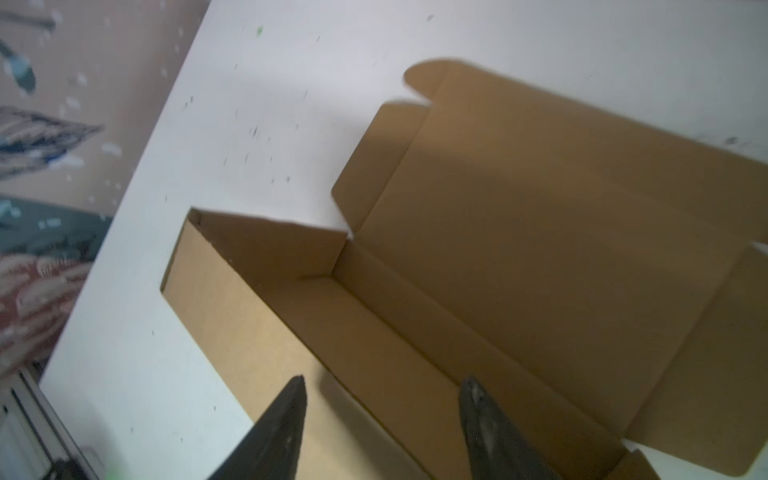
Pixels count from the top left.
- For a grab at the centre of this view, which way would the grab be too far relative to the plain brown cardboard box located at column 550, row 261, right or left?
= left
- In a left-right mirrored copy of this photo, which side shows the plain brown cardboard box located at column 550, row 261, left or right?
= left
